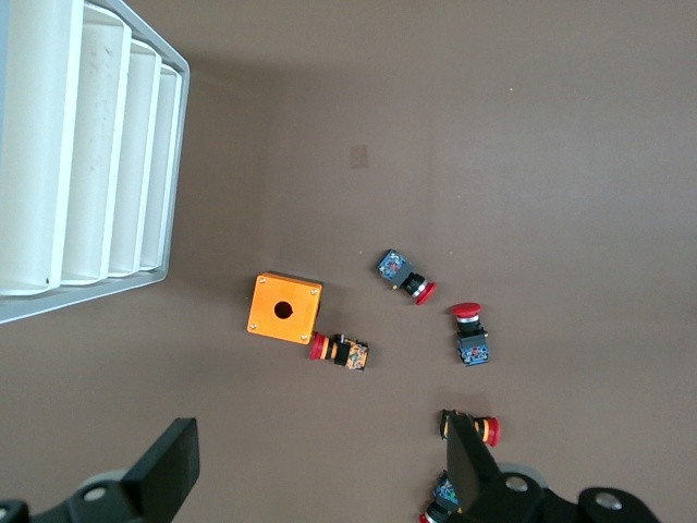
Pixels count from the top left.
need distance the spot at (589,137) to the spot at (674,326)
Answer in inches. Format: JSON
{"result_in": 11.1}
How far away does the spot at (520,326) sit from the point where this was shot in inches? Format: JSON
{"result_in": 22.6}
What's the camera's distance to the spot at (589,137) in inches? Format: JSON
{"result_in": 21.6}
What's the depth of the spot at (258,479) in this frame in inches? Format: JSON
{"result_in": 23.6}
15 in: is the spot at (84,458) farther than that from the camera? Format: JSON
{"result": true}
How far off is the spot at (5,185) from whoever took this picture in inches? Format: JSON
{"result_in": 13.5}
